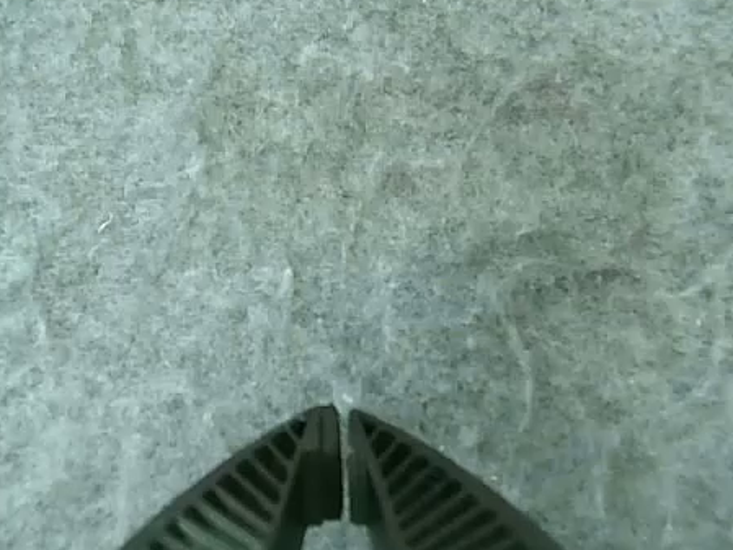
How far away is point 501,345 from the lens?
0.162m

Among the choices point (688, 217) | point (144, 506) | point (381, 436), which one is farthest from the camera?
point (688, 217)

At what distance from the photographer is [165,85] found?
0.180m

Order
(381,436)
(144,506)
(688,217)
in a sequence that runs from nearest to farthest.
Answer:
(381,436)
(144,506)
(688,217)

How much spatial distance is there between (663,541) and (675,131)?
0.096m

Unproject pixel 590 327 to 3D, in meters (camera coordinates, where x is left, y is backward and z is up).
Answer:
(-0.050, -0.164, -0.012)

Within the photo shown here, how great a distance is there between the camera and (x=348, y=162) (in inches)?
6.87

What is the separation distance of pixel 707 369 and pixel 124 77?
0.151m

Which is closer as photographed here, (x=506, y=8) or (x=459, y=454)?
(x=459, y=454)

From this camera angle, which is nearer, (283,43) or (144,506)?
(144,506)

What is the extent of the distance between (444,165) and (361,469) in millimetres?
85

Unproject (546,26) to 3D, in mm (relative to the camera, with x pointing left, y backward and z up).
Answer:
(-45, -188, 63)

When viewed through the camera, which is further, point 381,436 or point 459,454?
point 459,454

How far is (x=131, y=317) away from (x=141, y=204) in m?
0.026

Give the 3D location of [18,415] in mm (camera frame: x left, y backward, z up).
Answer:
(72, -154, -29)

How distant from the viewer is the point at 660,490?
153 mm

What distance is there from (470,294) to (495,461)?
37 millimetres

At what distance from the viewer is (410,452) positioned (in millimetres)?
116

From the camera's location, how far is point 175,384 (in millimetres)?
157

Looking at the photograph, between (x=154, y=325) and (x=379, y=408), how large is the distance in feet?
0.171

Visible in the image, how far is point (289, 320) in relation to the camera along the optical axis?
16.2 cm

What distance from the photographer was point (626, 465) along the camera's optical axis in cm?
15.4

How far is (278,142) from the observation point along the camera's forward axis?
6.92 inches
